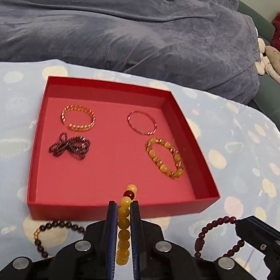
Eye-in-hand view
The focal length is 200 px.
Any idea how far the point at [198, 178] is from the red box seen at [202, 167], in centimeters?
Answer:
1.9 centimeters
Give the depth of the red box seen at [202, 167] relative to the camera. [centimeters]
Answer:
29.8 centimeters
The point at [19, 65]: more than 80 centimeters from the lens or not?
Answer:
nope
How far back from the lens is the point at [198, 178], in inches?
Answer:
12.0 inches
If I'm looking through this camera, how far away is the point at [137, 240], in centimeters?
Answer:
8.0 centimeters
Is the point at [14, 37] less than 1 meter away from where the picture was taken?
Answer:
yep
